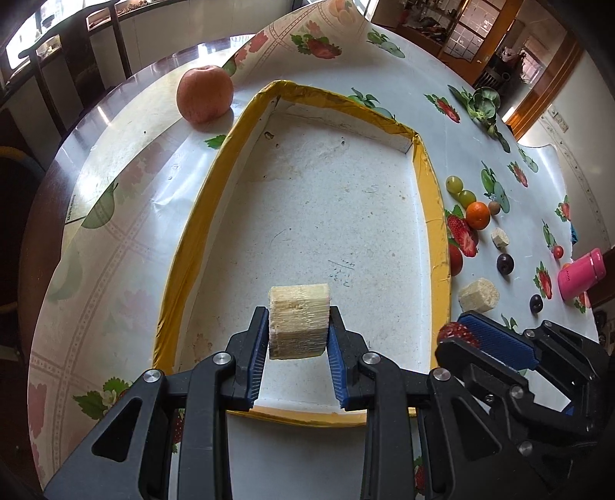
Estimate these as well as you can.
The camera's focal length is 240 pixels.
Question: Select the object that is smaller in real life: the pale cut chunk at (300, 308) or the large peach-coloured fruit at (206, 89).
Options: the large peach-coloured fruit | the pale cut chunk
Answer: the pale cut chunk

Question: To end up at the pale cut chunk, should the large peach-coloured fruit at (206, 89) be nudged left or right?
Options: left | right
Answer: right

Question: Picture-wise, does getting the pale cut chunk to the large peach-coloured fruit at (206, 89) require moving it down or up?
Options: up | down
Answer: up

Question: The large peach-coloured fruit at (206, 89) is the goal; which way does the pale cut chunk move relative to the camera: farther or closer?
Options: farther | closer
Answer: farther

